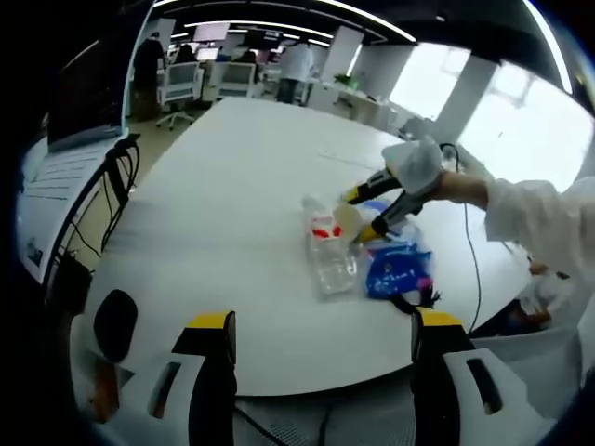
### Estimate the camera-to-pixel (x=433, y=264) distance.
40.3 cm

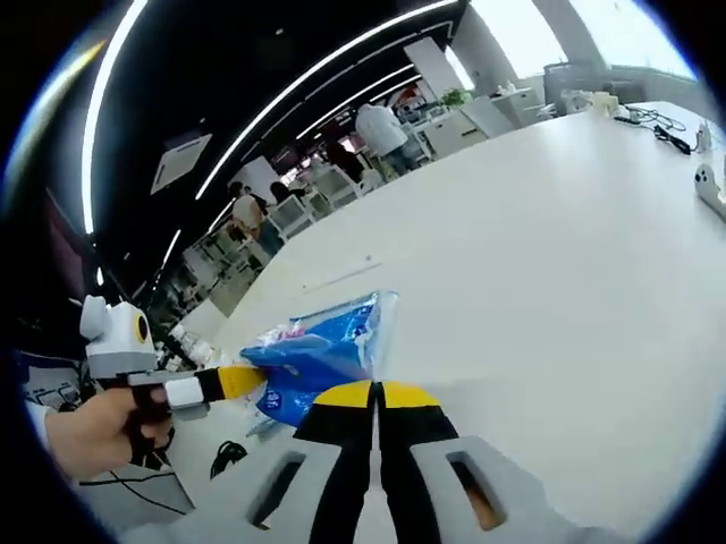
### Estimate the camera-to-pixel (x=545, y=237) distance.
26.1 cm

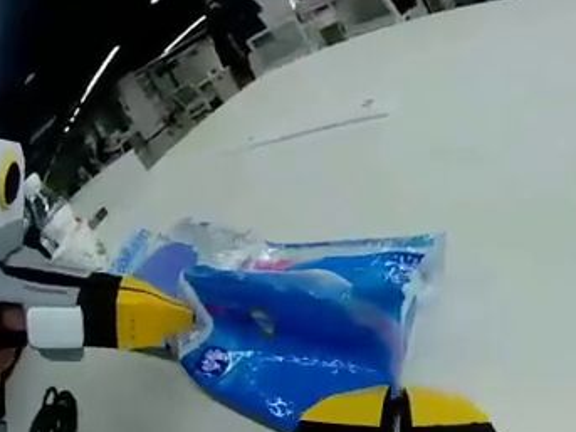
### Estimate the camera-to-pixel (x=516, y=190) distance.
16.2 cm

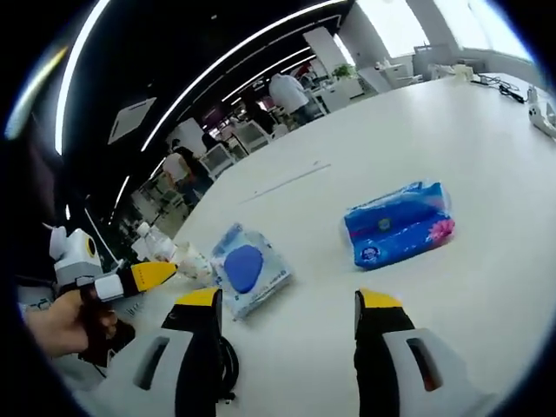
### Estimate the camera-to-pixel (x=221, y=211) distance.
60.5 cm

